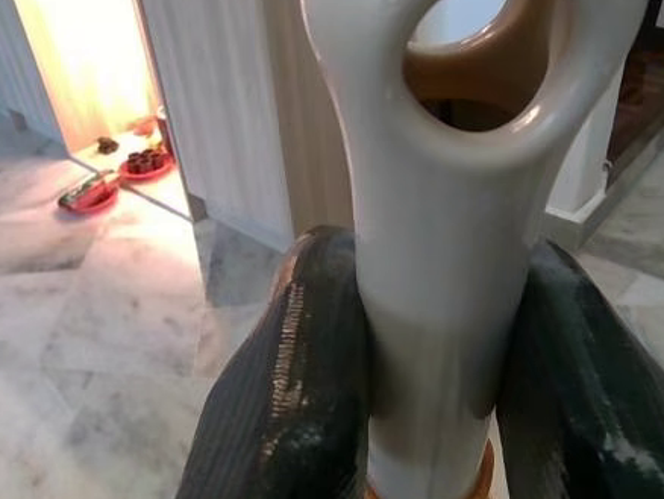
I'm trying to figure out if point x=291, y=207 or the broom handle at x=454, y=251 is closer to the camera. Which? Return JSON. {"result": "broom handle at x=454, y=251"}
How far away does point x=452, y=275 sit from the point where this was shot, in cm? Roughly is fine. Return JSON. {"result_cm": 7}
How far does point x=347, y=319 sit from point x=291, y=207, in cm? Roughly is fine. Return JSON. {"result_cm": 124}
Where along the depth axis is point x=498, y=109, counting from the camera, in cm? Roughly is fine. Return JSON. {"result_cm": 7}
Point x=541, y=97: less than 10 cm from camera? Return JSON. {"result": true}
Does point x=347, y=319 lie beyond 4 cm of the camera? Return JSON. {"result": true}
